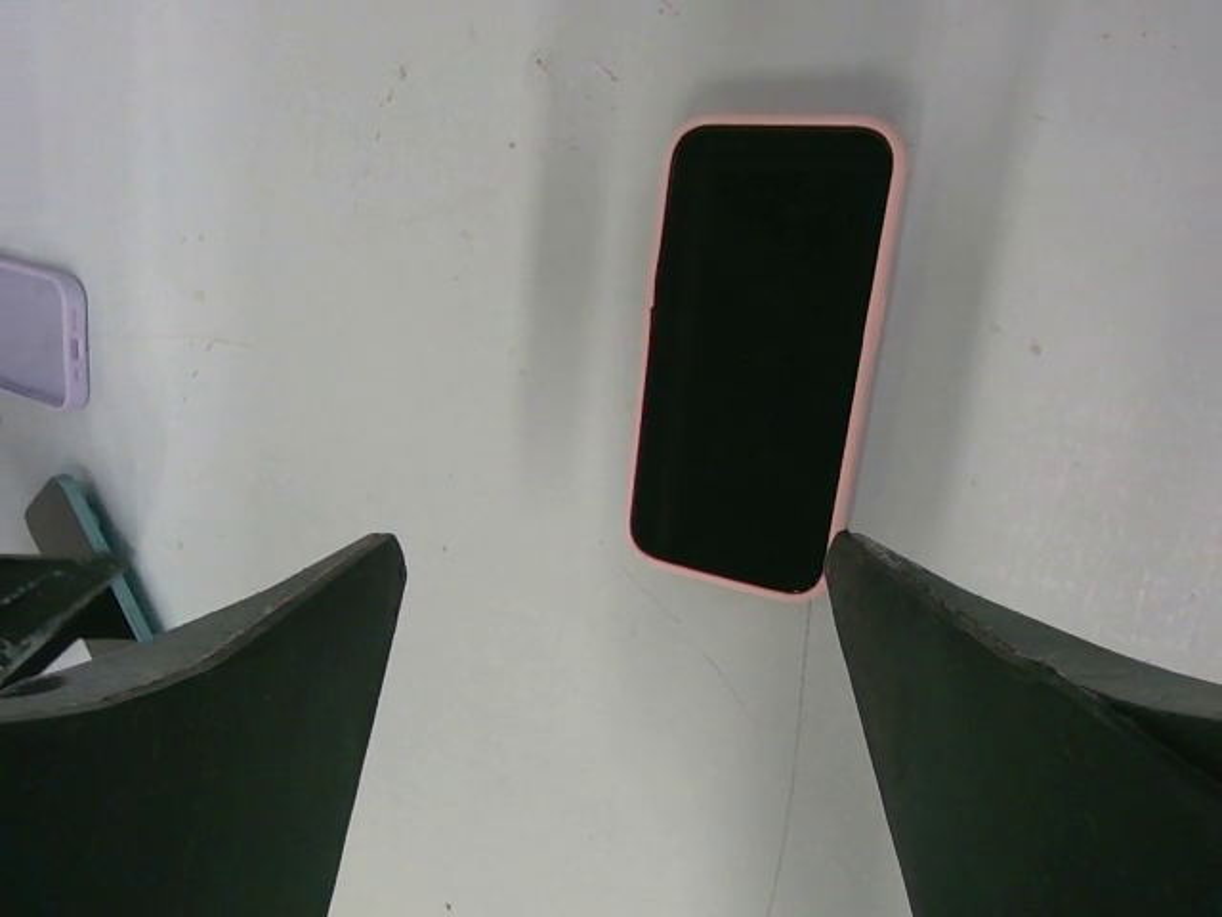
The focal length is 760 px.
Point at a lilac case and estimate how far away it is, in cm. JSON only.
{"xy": [44, 348], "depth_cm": 41.6}
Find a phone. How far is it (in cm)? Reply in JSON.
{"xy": [778, 230], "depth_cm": 23.1}
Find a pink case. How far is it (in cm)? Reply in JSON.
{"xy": [867, 123], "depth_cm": 21.6}
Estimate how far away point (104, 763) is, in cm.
6.5
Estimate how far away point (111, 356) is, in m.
0.404
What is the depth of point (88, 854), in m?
0.065
